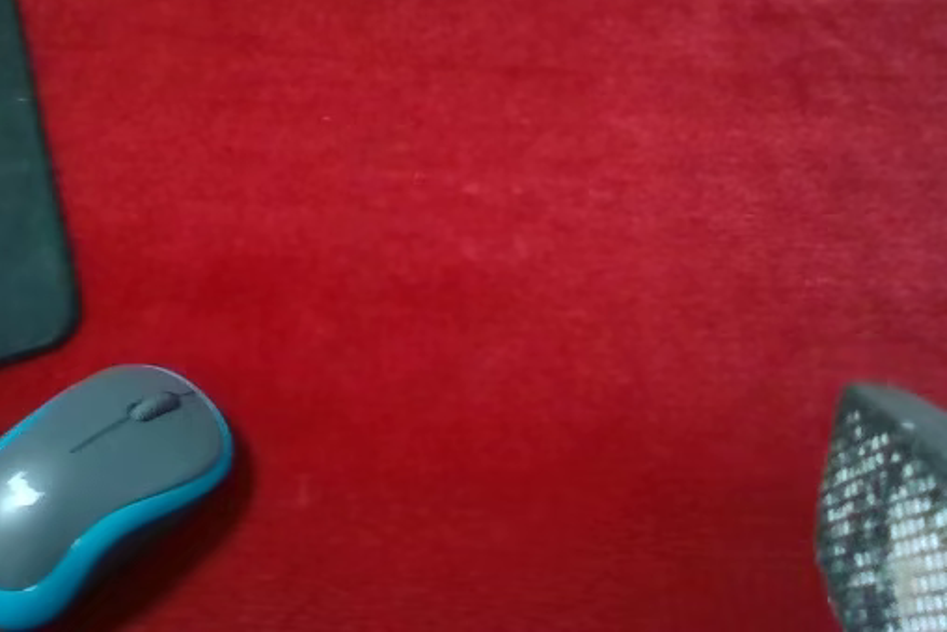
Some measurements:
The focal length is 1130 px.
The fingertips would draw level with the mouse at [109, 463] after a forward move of 195 mm.
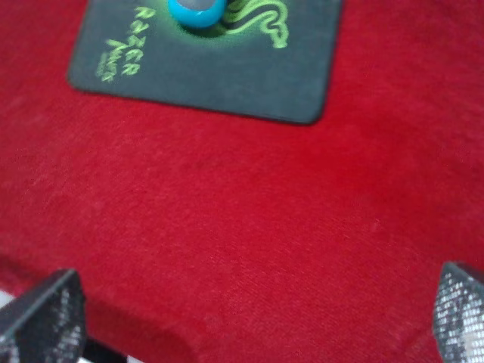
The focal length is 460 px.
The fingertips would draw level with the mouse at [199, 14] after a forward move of 352 mm.
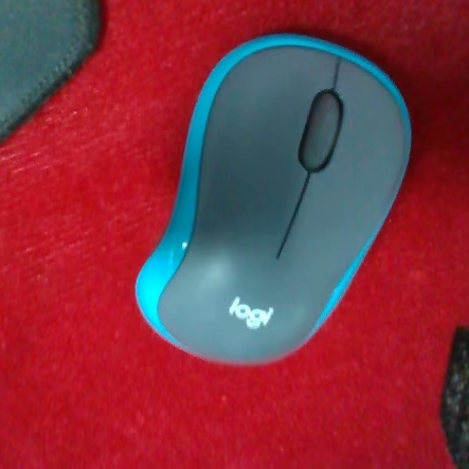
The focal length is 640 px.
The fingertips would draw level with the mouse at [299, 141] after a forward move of 55 mm.
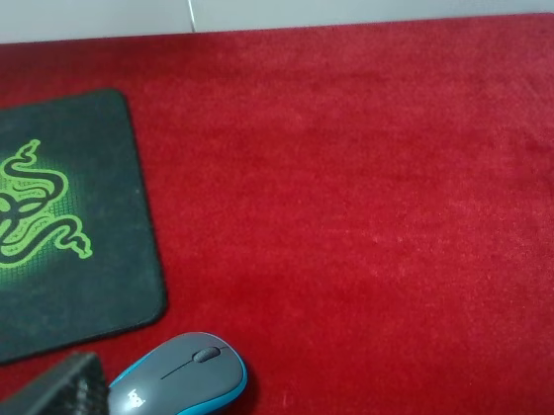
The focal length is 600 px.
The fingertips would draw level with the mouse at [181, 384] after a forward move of 194 mm.
